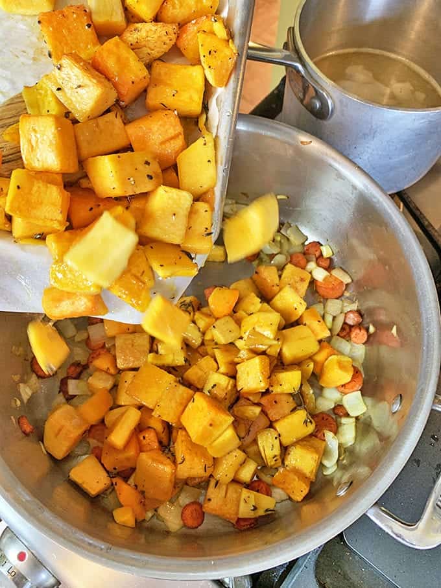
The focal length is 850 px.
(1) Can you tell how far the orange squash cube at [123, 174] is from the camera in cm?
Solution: 35 centimetres
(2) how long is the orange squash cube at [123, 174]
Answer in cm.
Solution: 3 centimetres
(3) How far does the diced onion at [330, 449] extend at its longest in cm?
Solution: 2 centimetres
